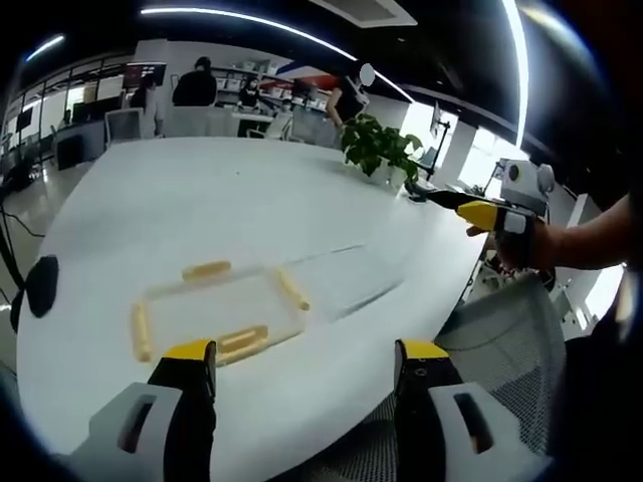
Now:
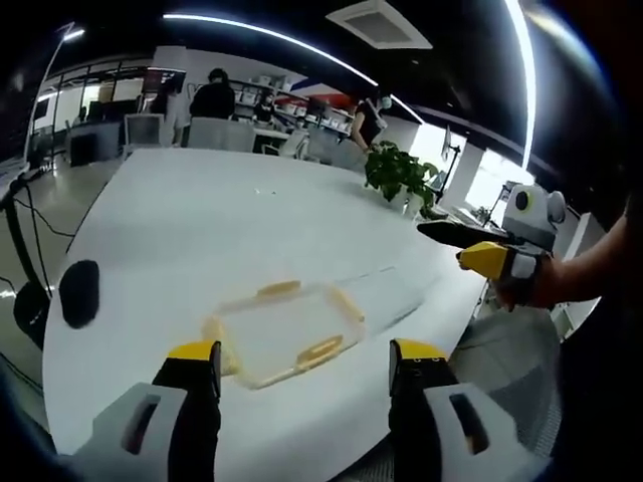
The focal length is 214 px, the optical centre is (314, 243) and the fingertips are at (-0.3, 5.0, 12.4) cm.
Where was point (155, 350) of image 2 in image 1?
[103, 337]
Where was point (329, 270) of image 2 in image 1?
[290, 250]
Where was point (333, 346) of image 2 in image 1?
[253, 338]
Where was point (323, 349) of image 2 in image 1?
[237, 342]
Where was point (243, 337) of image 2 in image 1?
[164, 324]
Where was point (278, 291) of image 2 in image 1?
[206, 274]
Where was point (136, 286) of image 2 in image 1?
[90, 276]
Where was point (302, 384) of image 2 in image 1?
[228, 378]
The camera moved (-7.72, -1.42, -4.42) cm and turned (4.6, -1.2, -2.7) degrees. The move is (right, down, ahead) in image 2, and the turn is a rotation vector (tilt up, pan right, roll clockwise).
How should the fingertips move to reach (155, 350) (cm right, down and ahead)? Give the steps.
Match in image 1: (103, 337)
Lens distortion: too large to triangulate
Depth by eye ~ 15.4 cm
Right of the camera ~ -16.5 cm
Down from the camera ~ 11.1 cm
From the fingertips = (right, down, depth) - fingertips = (-16.5, 11.1, 15.4) - (-0.3, 5.0, 12.4) = (-16.2, 6.1, 3.0) cm
Between the fingers? no
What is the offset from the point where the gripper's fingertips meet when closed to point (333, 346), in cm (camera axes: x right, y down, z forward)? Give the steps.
Match in image 1: (253, 338)
Lens distortion: too large to triangulate
Depth by eye ~ 21.4 cm
Right of the camera ~ 2.1 cm
Down from the camera ~ 11.3 cm
From the fingertips = (right, down, depth) - fingertips = (2.1, 11.3, 21.4) - (-0.3, 5.0, 12.4) = (2.4, 6.3, 9.0) cm
Between the fingers? no
